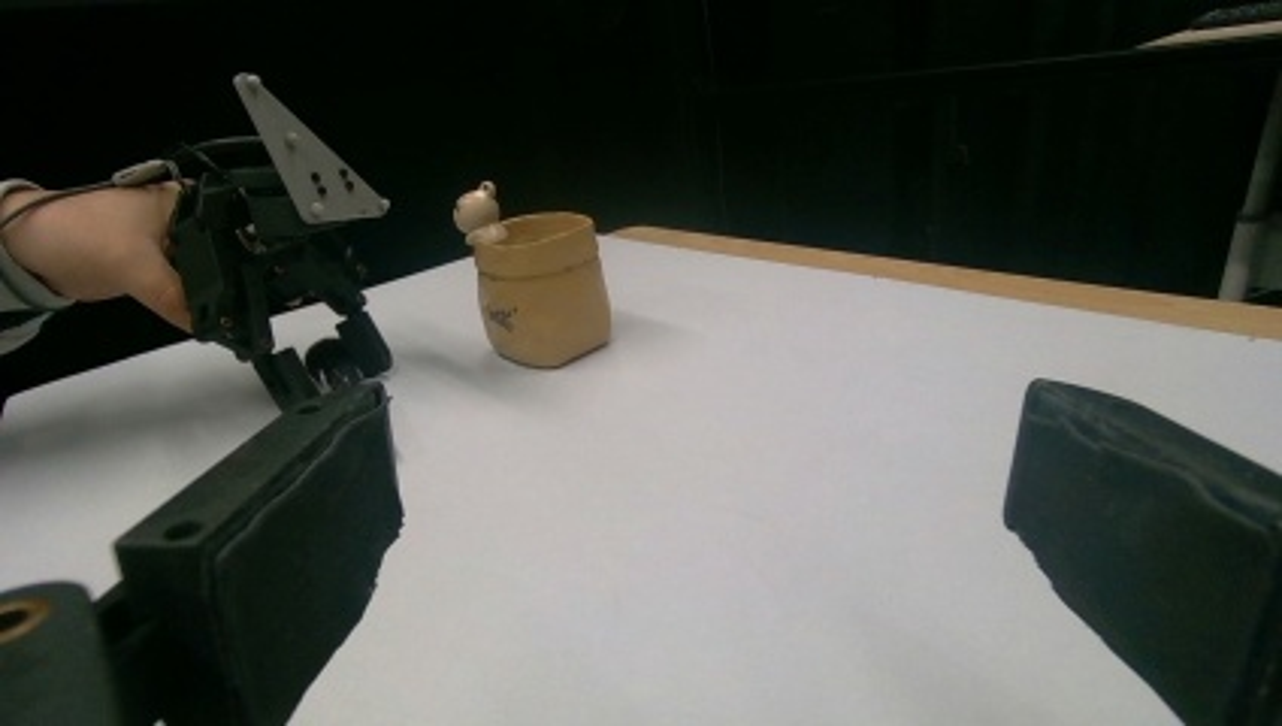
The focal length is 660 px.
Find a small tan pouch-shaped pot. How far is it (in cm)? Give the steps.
Position in the image: (545, 297)
Edge pixels: (482, 302), (604, 279)
Apparent size = √((604 - 482)² + (302 - 279)²) = 124 px
Actual size ≈ 7.4 cm
Distance = focal length × actual size / apparent size = 660 × 7.4 / 124 = 39.4 cm
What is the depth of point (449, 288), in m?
0.58
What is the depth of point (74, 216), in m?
0.34
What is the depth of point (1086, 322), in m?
0.35
